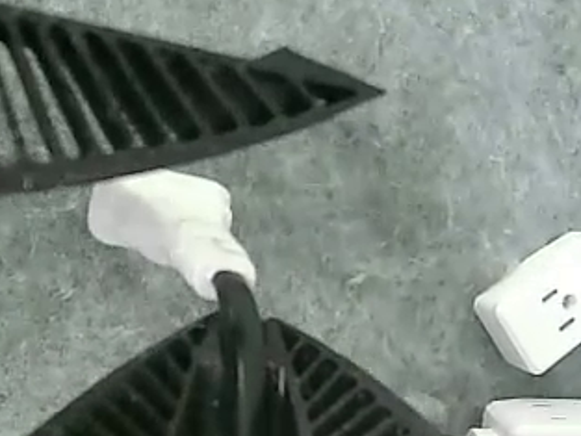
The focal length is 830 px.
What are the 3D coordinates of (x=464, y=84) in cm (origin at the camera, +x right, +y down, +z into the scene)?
(6.5, -5.0, 30.8)

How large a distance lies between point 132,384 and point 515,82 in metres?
0.238

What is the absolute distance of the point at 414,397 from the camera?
292mm

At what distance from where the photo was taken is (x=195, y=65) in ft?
0.319

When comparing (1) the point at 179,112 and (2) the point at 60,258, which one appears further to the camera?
(2) the point at 60,258

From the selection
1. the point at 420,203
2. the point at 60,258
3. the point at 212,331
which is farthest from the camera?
the point at 420,203

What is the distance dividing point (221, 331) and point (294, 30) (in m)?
0.188

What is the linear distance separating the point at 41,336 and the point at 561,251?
0.180 m

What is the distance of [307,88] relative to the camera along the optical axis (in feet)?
0.336

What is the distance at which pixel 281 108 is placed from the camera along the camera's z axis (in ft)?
0.337

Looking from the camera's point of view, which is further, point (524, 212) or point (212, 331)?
point (524, 212)

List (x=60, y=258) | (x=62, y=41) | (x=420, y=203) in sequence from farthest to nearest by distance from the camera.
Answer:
(x=420, y=203) → (x=60, y=258) → (x=62, y=41)

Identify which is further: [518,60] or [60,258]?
[518,60]

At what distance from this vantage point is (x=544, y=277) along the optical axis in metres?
0.290

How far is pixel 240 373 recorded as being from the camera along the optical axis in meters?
0.121

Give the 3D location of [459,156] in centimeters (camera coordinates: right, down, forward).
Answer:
(6.2, -2.2, 30.5)

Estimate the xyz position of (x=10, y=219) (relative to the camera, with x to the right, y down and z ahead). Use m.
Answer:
(-0.089, 0.001, 0.270)

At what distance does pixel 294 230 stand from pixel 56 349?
87 millimetres

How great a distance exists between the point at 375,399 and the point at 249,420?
0.061ft

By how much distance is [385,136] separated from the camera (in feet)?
0.982

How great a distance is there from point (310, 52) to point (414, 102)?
42 mm

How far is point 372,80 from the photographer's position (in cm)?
30.0

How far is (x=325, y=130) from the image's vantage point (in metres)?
0.295
